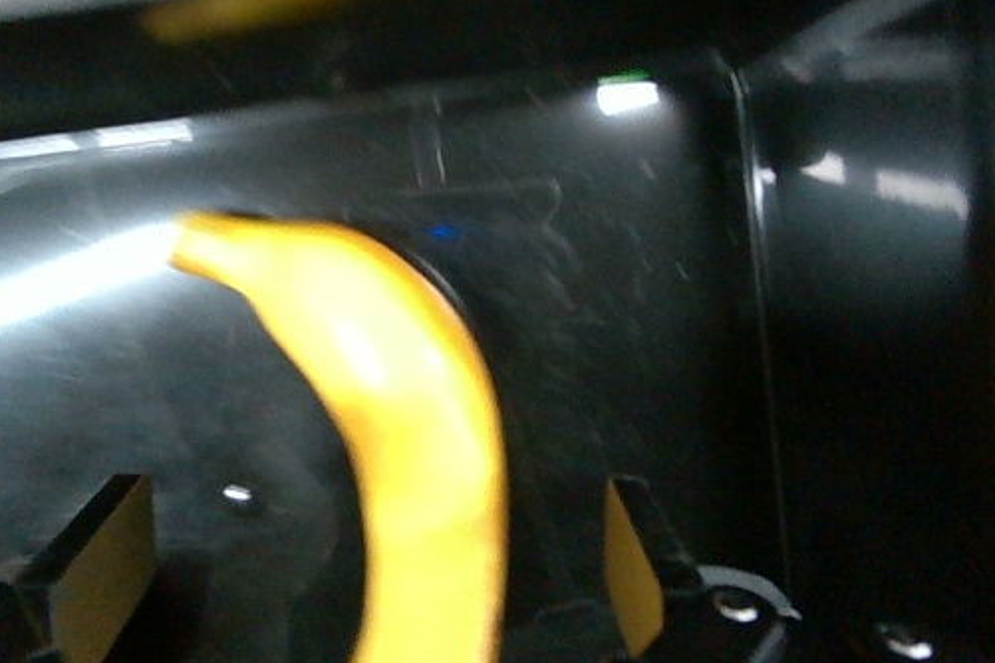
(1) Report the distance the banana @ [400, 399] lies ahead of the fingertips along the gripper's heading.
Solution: 19 millimeters
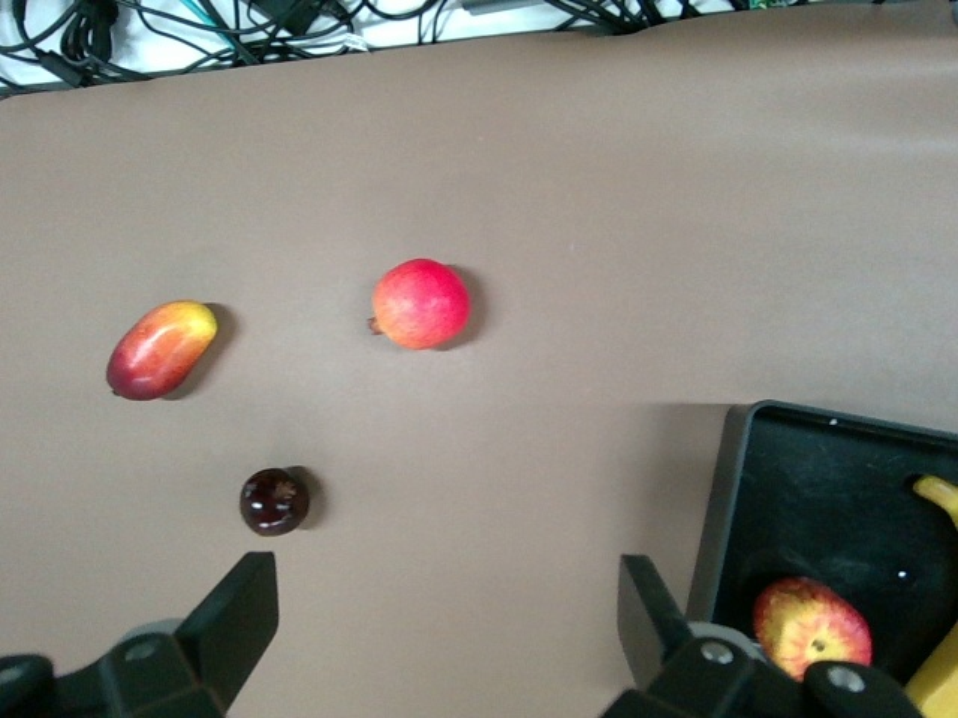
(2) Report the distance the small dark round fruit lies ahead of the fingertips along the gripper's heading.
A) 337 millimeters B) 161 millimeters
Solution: A)
